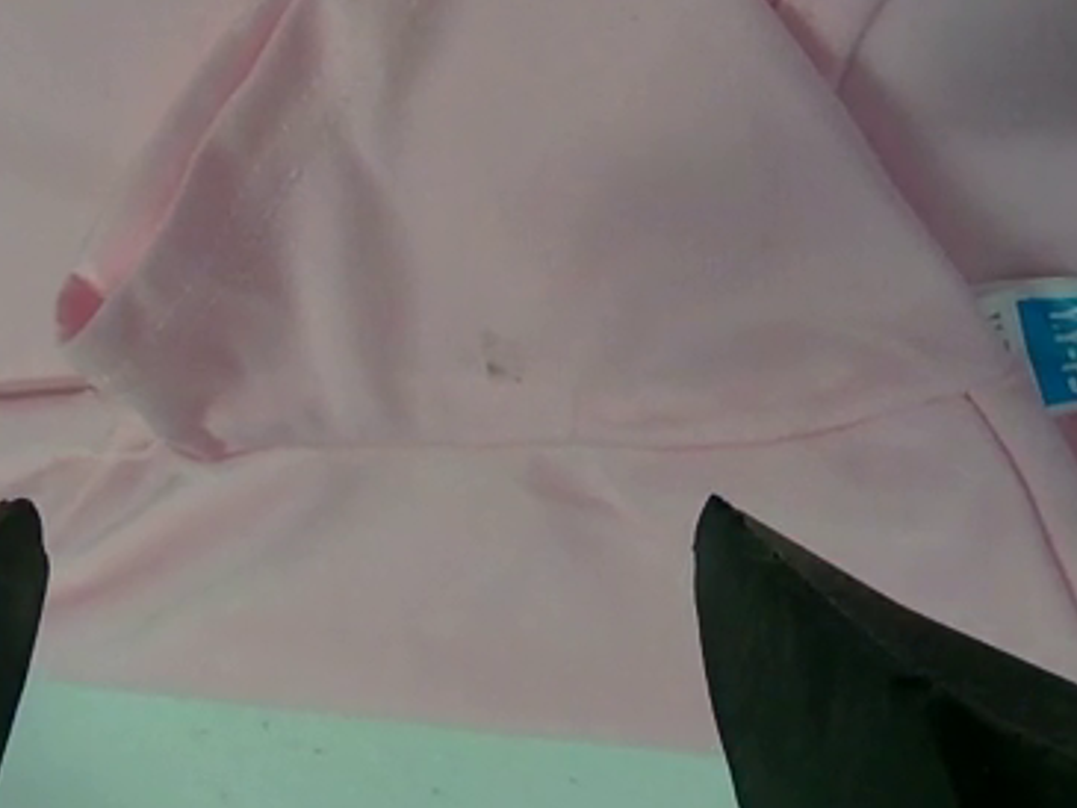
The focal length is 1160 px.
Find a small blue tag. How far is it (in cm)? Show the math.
Pixel: (1051, 319)
Edges: (1048, 281), (1048, 408)
Apparent span = 408 - 281 = 127 px
Real span: about 2.2 cm
Depth = focal length * real span / apparent span = 1160 * 2.2 / 127 = 20.1 cm
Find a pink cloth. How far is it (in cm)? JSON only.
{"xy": [547, 95], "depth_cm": 20.6}
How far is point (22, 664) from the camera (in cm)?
14.3
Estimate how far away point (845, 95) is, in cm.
18.8
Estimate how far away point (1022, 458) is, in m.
0.196
